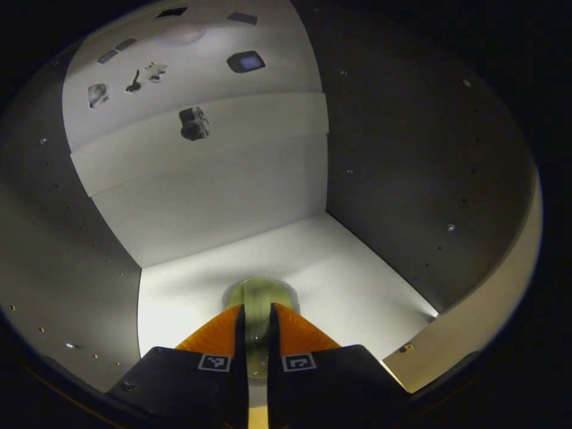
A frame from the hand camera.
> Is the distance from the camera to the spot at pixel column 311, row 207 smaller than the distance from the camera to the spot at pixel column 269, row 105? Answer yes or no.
no
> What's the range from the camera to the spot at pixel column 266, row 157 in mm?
approximately 257mm
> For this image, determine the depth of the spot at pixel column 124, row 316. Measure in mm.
approximately 134mm
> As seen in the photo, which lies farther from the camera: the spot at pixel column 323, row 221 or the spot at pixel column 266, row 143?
the spot at pixel column 323, row 221
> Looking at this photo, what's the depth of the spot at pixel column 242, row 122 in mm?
approximately 213mm
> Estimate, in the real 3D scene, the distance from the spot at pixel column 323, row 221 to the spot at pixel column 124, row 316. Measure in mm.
approximately 360mm
